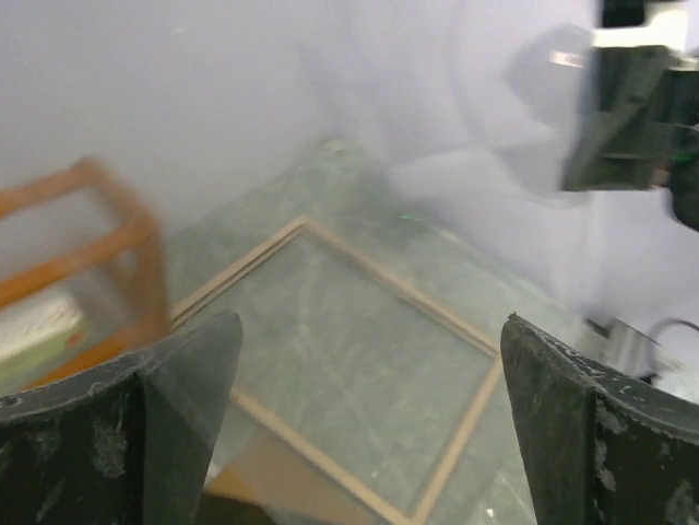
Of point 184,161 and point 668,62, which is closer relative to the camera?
point 668,62

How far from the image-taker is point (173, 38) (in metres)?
0.60

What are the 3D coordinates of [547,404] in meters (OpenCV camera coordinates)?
(0.044, 0.032, 0.102)

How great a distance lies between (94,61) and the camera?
0.54 m

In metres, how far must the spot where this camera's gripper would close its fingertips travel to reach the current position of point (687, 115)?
0.36

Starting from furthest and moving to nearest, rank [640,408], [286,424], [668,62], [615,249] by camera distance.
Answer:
1. [615,249]
2. [286,424]
3. [668,62]
4. [640,408]

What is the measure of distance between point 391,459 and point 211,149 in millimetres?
540

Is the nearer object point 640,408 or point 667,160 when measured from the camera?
point 640,408

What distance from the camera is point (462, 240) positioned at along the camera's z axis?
0.96 metres

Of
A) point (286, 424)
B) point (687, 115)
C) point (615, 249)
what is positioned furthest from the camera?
point (615, 249)

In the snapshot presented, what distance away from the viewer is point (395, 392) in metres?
0.69

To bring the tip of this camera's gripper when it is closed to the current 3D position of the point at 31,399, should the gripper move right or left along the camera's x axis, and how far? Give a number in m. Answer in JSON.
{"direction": "left", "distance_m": 0.059}

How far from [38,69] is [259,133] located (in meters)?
0.38

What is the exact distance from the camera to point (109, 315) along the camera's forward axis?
49.7 cm

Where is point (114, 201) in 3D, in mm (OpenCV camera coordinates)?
(-208, -54, 435)

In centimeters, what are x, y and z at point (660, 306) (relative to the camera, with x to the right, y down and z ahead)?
(57.4, 8.2, 82.1)

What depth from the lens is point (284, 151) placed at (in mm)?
940

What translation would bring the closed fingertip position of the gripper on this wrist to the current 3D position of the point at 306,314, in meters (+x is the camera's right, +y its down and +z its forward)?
(-0.072, 0.063, 0.601)

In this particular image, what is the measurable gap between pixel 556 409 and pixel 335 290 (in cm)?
70.4

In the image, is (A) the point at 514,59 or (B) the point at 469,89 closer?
(A) the point at 514,59

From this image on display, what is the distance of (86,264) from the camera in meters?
0.38

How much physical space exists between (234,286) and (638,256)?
0.70 metres

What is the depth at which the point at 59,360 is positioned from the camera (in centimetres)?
46.6

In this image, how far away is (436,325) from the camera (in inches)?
31.08

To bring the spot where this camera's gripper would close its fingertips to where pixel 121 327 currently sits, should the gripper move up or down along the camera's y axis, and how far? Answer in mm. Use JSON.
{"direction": "down", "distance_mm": 48}

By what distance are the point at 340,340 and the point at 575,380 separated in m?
0.65
